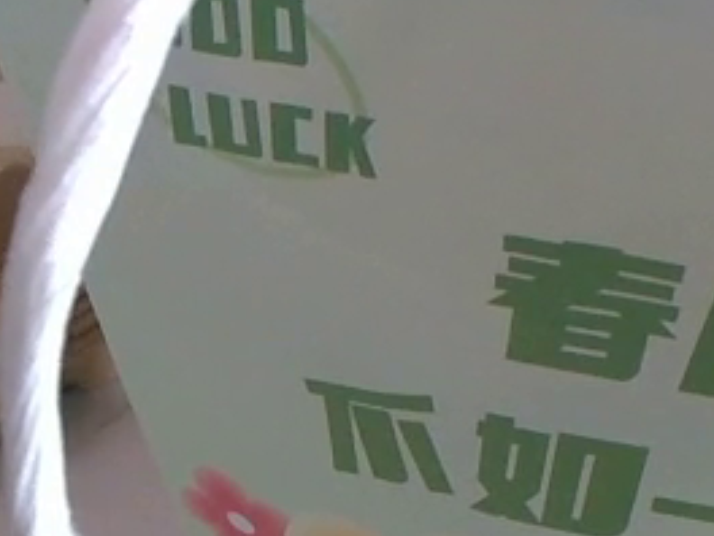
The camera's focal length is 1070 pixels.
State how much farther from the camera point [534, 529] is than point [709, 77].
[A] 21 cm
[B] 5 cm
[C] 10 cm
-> [B] 5 cm
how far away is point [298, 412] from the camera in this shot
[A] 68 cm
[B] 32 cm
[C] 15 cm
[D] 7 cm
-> [C] 15 cm
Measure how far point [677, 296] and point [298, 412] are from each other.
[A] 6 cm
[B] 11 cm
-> [A] 6 cm
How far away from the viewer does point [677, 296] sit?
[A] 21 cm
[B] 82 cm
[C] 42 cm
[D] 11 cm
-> [D] 11 cm
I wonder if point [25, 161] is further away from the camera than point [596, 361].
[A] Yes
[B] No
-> [A] Yes
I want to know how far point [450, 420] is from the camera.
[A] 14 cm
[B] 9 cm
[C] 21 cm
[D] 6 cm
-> [A] 14 cm
